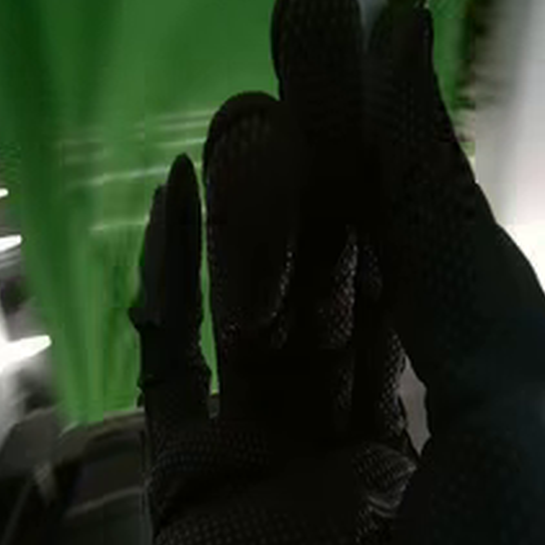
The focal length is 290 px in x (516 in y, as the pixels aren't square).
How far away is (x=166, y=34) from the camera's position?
1.104 meters

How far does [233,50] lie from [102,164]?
583mm

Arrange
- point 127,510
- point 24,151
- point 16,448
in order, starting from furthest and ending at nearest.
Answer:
point 16,448 > point 127,510 > point 24,151

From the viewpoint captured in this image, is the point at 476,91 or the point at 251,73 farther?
the point at 476,91

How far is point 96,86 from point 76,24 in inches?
5.03

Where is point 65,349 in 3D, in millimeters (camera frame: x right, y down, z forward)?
(-900, 190, 1261)

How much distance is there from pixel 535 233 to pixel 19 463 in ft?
15.526

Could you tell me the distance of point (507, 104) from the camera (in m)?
2.235

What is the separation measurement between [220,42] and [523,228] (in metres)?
2.504

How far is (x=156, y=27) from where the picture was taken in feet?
3.577

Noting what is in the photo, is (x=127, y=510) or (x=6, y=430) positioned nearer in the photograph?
(x=127, y=510)

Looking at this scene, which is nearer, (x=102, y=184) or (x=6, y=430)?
(x=102, y=184)

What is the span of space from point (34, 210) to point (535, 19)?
3049 mm

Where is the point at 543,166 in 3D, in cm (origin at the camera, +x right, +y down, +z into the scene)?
(202.2, -44.5, 215.8)

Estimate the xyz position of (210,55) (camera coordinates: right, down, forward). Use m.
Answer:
(-0.248, -0.488, 1.154)

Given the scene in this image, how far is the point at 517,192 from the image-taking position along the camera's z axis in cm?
229.2

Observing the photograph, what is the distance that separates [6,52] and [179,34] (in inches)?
22.87

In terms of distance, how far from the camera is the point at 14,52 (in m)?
1.002

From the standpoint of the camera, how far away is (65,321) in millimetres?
1235

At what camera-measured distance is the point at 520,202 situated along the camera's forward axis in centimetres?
228.8

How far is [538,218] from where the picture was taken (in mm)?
2230

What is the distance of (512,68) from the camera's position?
217.1 centimetres

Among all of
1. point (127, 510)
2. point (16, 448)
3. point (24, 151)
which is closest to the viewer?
point (24, 151)
